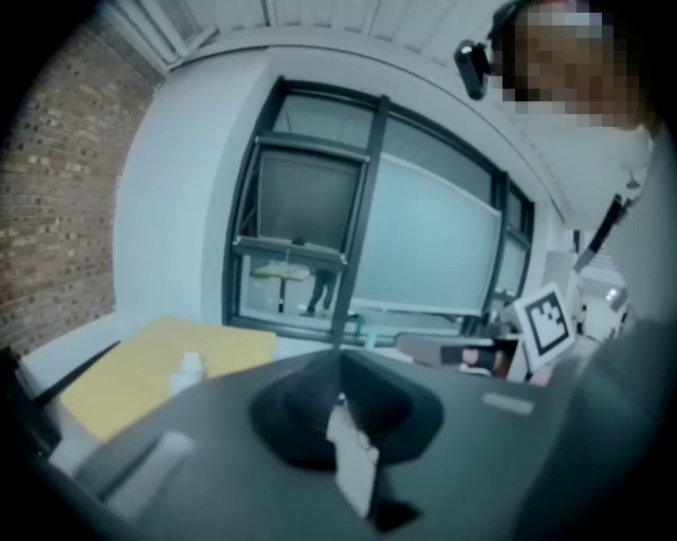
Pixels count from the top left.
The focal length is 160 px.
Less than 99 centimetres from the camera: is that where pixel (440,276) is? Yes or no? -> no
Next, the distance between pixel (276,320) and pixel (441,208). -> 187 centimetres
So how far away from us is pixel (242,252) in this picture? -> 104 centimetres
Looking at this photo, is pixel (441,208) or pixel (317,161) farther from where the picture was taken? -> pixel (441,208)
